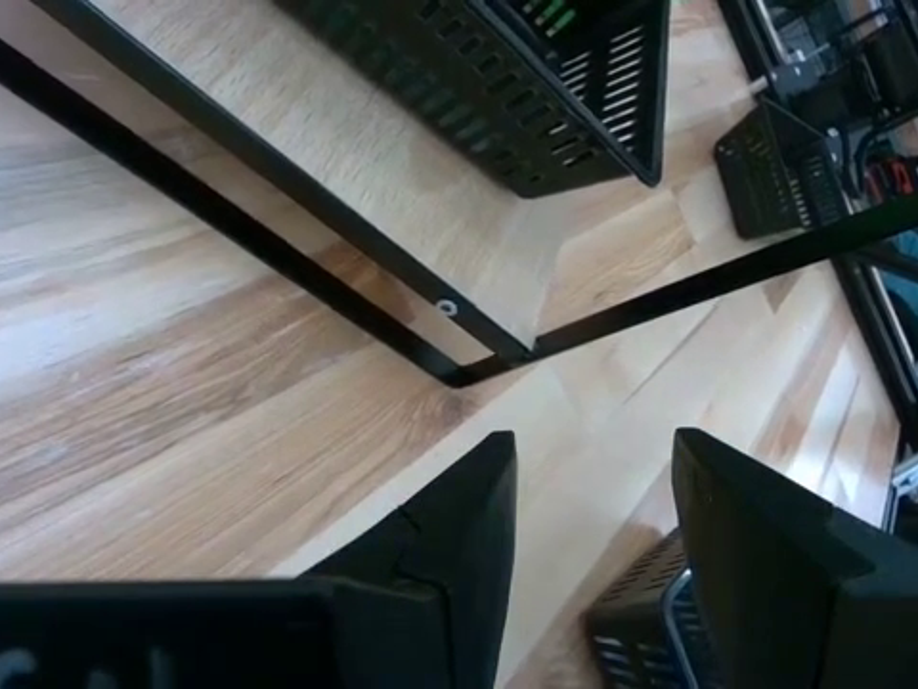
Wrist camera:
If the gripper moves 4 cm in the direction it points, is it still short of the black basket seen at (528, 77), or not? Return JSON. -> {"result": true}
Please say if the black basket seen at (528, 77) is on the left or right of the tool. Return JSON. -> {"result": "left"}
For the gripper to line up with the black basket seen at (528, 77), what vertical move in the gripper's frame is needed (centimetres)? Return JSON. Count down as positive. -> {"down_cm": -6.9}
